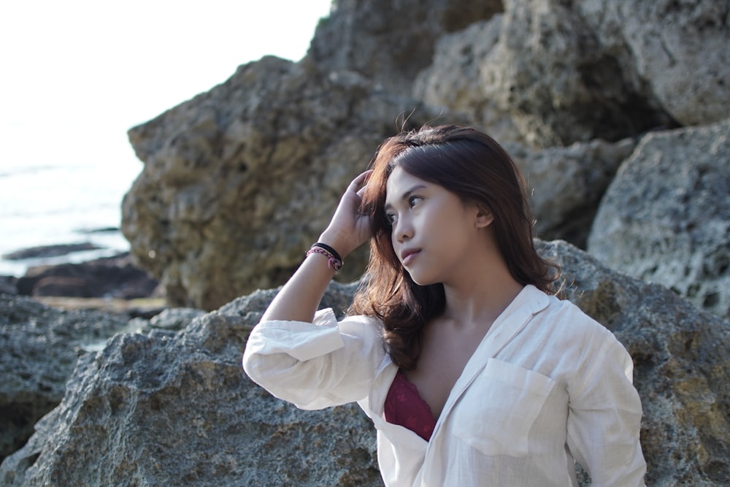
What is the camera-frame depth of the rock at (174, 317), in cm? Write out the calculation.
Edges: (149, 324), (205, 312)
True span parallel to the image plane ≈ 25.0 cm
Span in pixels = √((205 − 149)² + (324 − 312)²) = 57 px
Focal length ≈ 820 px
Depth = focal length × true span / span in pixels = 820 × 25.0 / 57 = 359.6 cm
